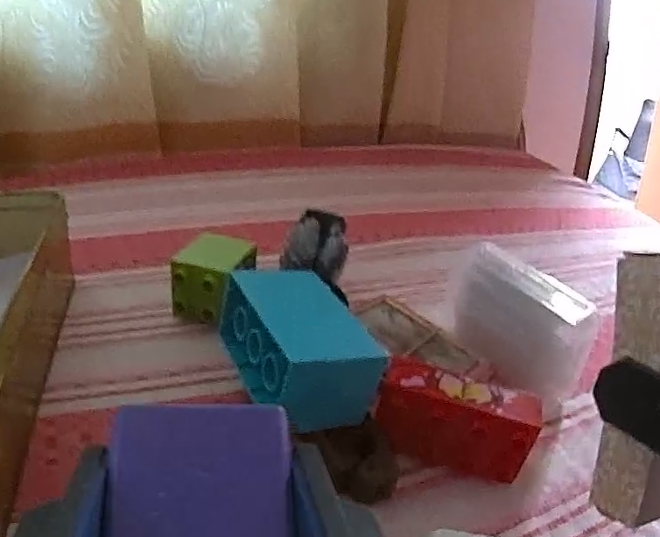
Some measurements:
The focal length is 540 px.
Looking through the camera, the surface at [281, 300] is about 0.20 m away.
The surface at [403, 265] sits 0.35 m from the camera.
Comparing the surface at [538, 362] and the surface at [75, 402], the smaller distance from the camera belongs to the surface at [75, 402].
Of the surface at [580, 194] and the surface at [549, 263], the camera is closer to the surface at [549, 263].
The surface at [452, 236] appears at a camera distance of 0.41 m.
Taking depth into account, the surface at [538, 362] and the surface at [403, 265] are 0.14 m apart.
